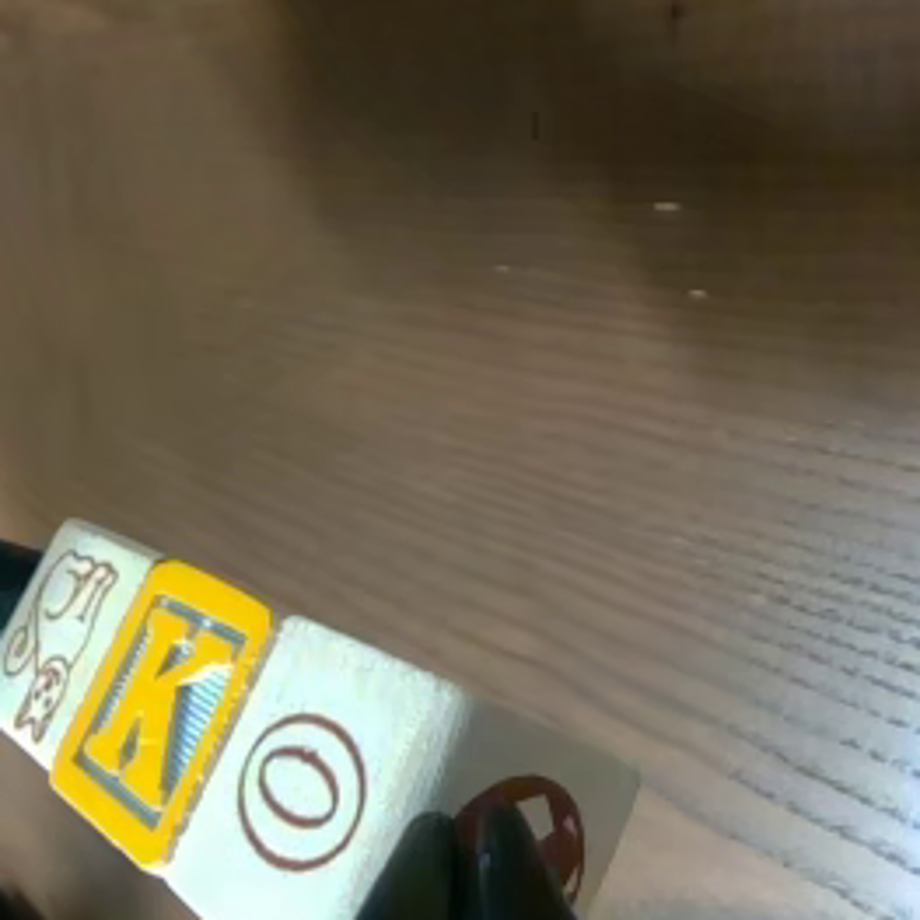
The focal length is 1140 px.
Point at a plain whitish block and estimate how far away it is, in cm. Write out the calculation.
Pixel: (54, 641)
Edges: (9, 732), (111, 533)
Apparent size = √((111 − 9)² + (732 − 533)²) = 224 px
Actual size ≈ 2.9 cm
Depth = focal length × actual size / apparent size = 1140 × 2.9 / 224 = 14.8 cm
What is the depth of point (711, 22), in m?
0.205
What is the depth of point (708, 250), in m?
0.213
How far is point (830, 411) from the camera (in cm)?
19.9
